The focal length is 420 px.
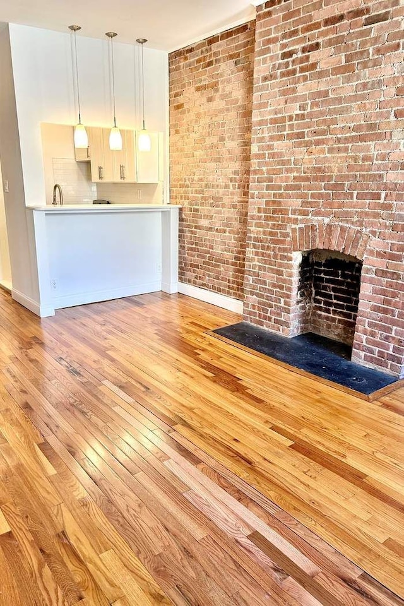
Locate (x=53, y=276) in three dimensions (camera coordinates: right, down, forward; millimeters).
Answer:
(-1559, -275, 4367)

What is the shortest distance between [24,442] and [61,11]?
11.8 ft

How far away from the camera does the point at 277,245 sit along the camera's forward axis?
3.67 m

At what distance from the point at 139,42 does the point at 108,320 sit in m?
3.03

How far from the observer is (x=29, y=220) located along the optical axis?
409 cm

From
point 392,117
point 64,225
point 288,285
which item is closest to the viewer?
point 392,117

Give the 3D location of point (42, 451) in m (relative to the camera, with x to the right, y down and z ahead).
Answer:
(-0.81, 0.75, 2.10)

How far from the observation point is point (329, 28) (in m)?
2.97

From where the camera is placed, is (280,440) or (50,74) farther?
(50,74)

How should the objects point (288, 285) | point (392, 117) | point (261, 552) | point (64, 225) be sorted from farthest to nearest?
point (64, 225) → point (288, 285) → point (392, 117) → point (261, 552)

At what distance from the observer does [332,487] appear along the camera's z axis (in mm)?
1894

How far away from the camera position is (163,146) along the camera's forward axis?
5078mm

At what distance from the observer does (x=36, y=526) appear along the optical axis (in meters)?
1.65

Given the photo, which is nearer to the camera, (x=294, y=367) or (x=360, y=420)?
(x=360, y=420)

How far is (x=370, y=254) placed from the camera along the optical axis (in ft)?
9.74

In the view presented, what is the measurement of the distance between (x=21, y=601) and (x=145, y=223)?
13.4ft

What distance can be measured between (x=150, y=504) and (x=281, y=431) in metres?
0.87

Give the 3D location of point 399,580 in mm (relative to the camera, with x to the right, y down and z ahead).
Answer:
(687, 963, 1446)

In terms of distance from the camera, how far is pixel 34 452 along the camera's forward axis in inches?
82.6

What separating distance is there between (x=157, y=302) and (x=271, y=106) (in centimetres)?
234

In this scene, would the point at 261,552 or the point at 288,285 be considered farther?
the point at 288,285

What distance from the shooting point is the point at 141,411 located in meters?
2.48

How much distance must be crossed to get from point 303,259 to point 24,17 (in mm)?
3289
